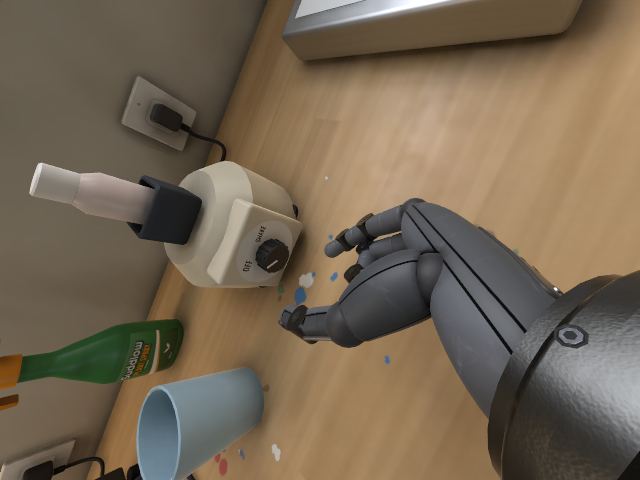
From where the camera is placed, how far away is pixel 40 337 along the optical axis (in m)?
0.359

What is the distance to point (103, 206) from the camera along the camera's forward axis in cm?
18.3

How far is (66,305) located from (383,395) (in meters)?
0.477

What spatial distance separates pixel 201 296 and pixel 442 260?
0.382m

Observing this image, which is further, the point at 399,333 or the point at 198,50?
the point at 198,50

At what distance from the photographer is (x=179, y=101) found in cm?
37.2

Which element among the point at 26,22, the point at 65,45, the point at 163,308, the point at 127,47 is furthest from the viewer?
the point at 163,308

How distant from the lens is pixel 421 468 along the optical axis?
6.95 inches

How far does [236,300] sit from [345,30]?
13.36 inches

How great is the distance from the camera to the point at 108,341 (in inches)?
12.10

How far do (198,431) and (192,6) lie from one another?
53.3 centimetres

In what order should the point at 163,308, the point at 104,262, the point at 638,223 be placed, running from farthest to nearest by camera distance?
the point at 163,308 > the point at 104,262 > the point at 638,223

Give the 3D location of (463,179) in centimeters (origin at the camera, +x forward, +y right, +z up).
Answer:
(19.4, 11.7, 4.9)

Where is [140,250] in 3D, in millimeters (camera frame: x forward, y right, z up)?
(415, -314, -18)

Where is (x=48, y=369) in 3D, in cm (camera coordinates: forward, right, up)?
(27.2, -31.0, -14.8)

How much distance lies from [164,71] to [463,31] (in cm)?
39.0

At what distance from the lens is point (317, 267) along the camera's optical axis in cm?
26.0

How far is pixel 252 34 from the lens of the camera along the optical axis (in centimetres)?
42.1

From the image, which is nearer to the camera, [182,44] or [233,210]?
[233,210]

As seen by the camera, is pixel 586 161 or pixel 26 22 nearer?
pixel 586 161

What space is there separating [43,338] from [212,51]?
519 mm

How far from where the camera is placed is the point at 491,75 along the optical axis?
19.5 centimetres

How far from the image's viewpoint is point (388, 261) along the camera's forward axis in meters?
0.082
